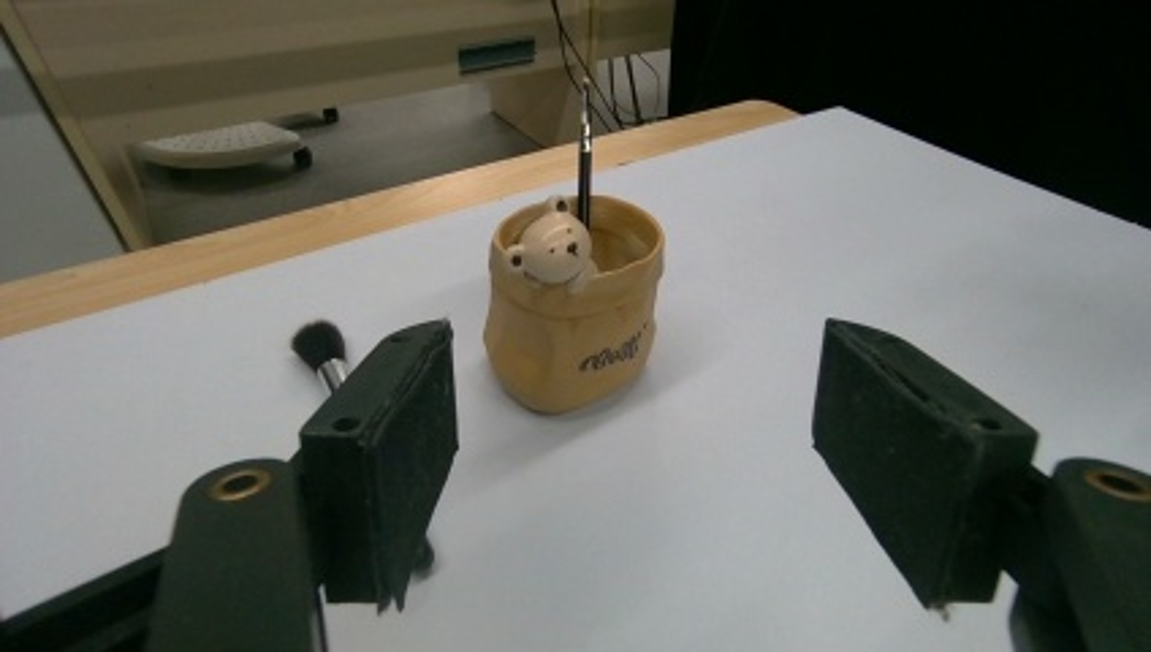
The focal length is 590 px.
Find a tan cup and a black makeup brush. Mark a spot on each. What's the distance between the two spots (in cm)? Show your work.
Tan cup: at (568, 340), depth ~ 25.3 cm
Black makeup brush: at (318, 343), depth ~ 29.5 cm
Gap across the image ~ 12.6 cm
Depth gap = 29.5 - 25.3 = 4.2 cm
Straight-line distance = sqrt(gap across the image**2 + depth gap**2) = sqrt(12.6**2 + 4.2**2) = 13.3 cm
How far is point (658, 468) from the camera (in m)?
0.261
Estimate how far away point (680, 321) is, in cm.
33.9
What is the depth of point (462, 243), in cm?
39.2
